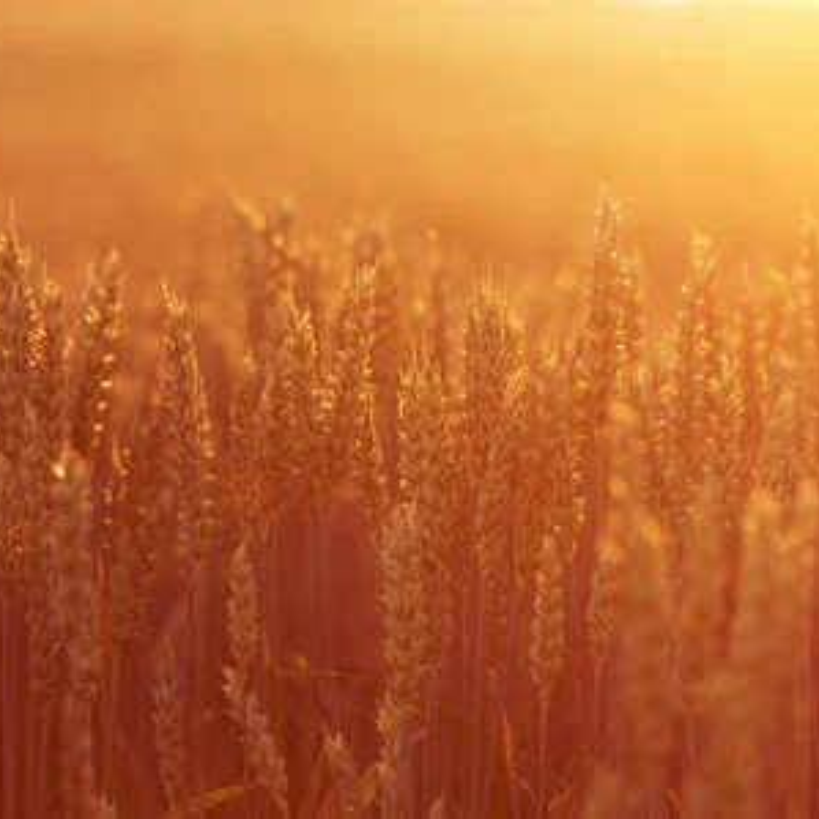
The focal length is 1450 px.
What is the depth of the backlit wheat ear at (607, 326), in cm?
243.4
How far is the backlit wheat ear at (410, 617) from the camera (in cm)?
192.3
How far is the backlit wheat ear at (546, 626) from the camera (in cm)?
212.5
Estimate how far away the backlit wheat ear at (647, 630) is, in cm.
145.3
